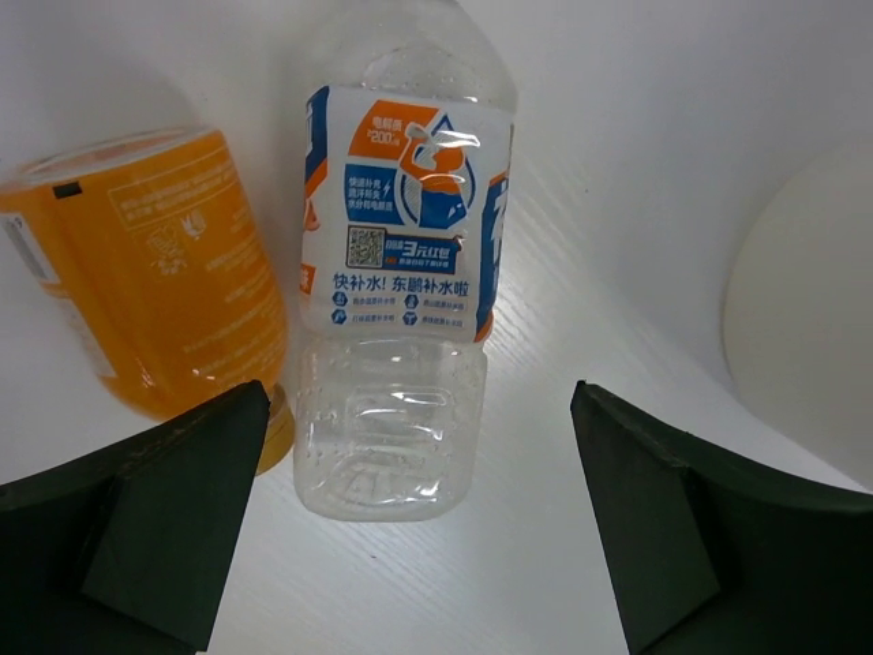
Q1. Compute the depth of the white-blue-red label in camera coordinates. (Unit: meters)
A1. 0.150 m

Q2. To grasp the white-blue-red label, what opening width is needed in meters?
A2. 0.060 m

